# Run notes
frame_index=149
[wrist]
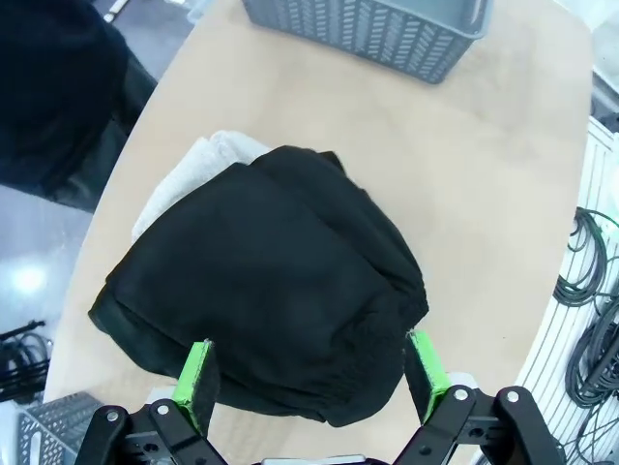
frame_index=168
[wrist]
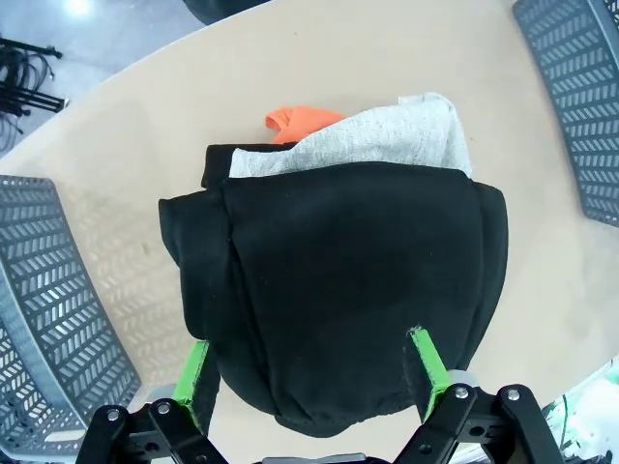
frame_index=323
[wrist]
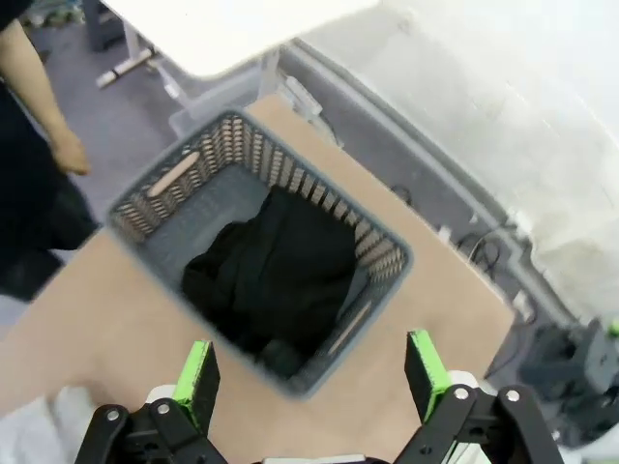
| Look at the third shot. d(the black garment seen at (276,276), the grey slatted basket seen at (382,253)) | 153 millimetres |
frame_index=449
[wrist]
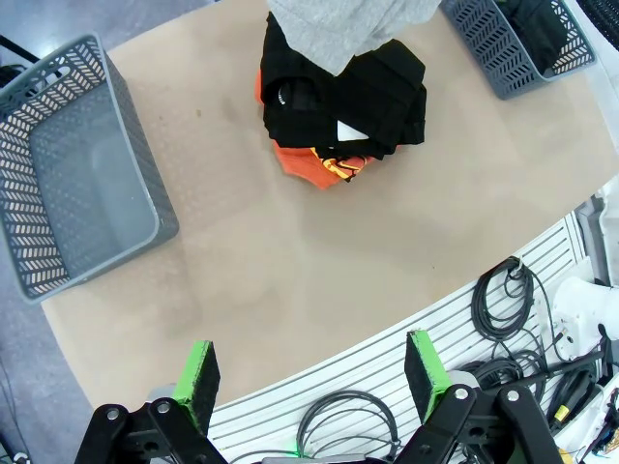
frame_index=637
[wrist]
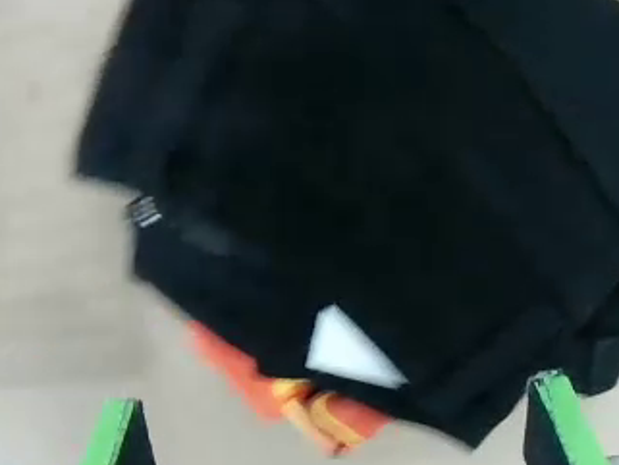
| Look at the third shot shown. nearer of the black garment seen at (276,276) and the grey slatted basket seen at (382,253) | the black garment |
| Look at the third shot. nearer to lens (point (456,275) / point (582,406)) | point (456,275) |
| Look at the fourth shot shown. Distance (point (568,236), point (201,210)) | 831 millimetres |
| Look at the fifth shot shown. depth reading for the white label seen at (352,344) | 256 millimetres |
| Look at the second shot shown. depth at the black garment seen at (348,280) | 142 millimetres |
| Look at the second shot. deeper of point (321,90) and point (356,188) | point (321,90) |
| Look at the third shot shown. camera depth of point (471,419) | 90 millimetres |
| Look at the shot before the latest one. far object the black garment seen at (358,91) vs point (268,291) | point (268,291) |
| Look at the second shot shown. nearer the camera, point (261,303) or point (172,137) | point (261,303) |
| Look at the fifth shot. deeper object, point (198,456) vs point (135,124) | point (198,456) |
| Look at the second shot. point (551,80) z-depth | 294 millimetres |
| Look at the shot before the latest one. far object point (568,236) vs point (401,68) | point (568,236) |
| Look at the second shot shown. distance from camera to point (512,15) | 297 millimetres |
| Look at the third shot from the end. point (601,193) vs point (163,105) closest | point (601,193) |
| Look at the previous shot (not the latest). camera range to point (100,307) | 457 millimetres |
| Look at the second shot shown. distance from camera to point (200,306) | 128 millimetres |
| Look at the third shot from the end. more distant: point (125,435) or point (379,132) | point (379,132) |
